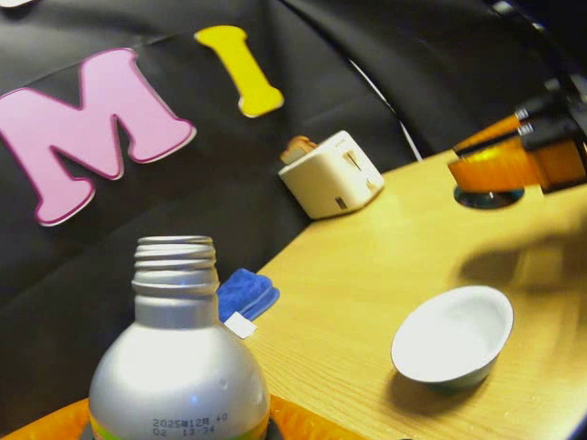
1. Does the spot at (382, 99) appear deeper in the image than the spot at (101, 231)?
Yes
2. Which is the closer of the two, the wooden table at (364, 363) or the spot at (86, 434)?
Comparing how far the wooden table at (364, 363) and the spot at (86, 434) are from the camera, the nearer is the spot at (86, 434).
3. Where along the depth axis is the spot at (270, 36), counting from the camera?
From the lens, the spot at (270, 36) is about 23.1 inches away.
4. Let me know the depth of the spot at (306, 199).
In this image, the depth of the spot at (306, 199) is roughly 27.5 inches.
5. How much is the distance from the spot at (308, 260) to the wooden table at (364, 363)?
Measured point to point, the spot at (308, 260) and the wooden table at (364, 363) are 12.2 inches apart.
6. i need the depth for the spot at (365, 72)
From the viewpoint of this photo, the spot at (365, 72) is 25.1 inches away.
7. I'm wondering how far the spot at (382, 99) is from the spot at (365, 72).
A string stretched from the spot at (365, 72) to the spot at (382, 99) would measure 3.1 inches.
